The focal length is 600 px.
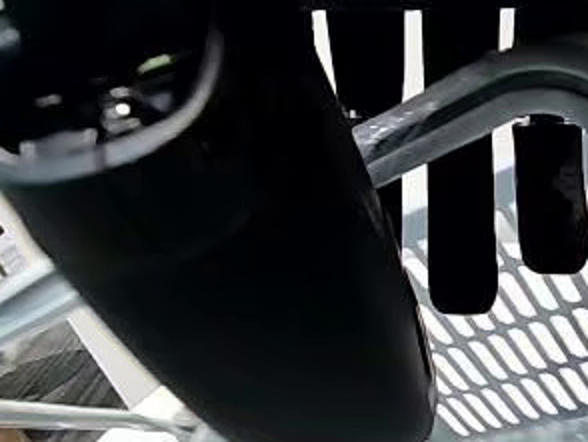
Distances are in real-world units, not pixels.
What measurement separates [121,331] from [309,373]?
22 mm

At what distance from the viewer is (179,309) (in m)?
0.07

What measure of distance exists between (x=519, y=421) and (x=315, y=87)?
15.79 inches

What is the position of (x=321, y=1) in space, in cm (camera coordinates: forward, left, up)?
(8.0, -0.4, 3.0)

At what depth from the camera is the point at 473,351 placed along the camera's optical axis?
38.0cm

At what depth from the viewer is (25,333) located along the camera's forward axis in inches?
6.93

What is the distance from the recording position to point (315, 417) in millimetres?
83

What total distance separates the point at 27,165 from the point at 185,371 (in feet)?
0.10

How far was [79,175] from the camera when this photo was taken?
0.06m

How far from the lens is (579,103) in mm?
82

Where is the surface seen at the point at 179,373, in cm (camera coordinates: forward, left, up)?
(7.5, 1.3, -1.8)

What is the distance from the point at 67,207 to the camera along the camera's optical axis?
0.06 meters

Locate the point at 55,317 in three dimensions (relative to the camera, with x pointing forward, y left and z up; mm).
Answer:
(172, 59, -24)

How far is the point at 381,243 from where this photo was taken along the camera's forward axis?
0.07 meters

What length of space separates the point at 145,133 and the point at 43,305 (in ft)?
0.41

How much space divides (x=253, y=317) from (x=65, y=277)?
0.02 metres

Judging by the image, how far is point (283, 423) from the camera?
0.08m
